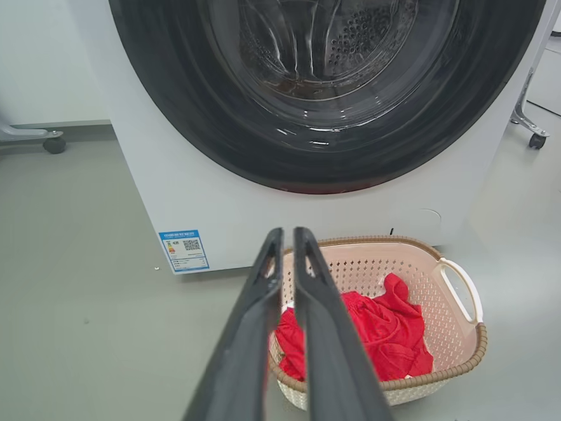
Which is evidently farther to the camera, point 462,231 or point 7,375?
point 462,231

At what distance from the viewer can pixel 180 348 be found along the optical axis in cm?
52.4

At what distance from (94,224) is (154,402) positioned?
1.647ft

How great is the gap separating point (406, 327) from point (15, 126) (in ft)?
4.581

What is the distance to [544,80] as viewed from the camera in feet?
6.085

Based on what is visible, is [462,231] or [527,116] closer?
[462,231]

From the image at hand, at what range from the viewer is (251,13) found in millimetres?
403

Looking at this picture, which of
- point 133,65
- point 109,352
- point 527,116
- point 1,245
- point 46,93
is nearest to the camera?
point 133,65

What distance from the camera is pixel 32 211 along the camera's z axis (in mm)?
826

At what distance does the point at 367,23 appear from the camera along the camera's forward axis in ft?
1.415

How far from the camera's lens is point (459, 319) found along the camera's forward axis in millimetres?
431

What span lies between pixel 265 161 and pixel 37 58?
994 mm

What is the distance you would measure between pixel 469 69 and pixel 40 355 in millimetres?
811

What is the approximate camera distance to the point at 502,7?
371 millimetres

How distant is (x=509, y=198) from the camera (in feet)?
2.956

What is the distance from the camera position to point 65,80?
1025mm

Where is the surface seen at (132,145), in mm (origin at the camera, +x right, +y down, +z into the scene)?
(-210, -92, 446)

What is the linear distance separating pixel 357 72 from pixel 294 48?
100 millimetres

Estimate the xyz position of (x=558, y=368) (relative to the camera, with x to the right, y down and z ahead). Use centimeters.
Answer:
(48.8, 27.7, 49.3)

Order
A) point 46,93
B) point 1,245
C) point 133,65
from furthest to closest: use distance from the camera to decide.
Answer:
point 46,93
point 1,245
point 133,65

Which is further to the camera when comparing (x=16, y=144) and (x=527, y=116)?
(x=527, y=116)

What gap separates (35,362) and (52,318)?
8.8 centimetres

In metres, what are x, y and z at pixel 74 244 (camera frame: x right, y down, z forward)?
(-0.487, 0.081, 0.725)
